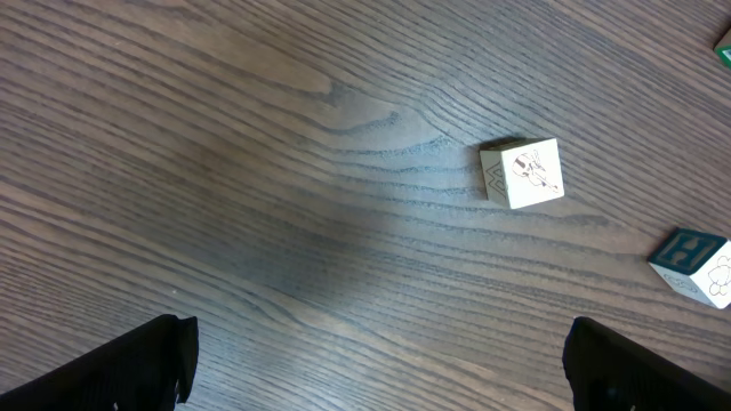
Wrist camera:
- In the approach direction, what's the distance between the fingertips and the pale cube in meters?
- 0.107 metres.
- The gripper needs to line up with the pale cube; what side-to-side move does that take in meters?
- 0.080 metres right.
